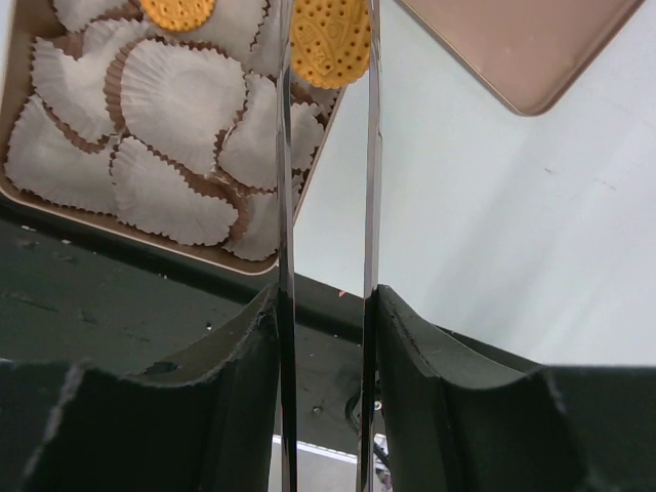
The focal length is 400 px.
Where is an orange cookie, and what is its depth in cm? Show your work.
Location: (178, 15)
Opposite edges: (149, 15), (209, 15)
Size in the image = 209 − 149 = 60 px
Physical size ≈ 3.7 cm
Depth = focal length × physical size / size in the image = 400 × 3.7 / 60 = 24.7 cm
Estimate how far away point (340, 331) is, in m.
0.364
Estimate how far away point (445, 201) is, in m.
0.331
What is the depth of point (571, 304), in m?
0.375
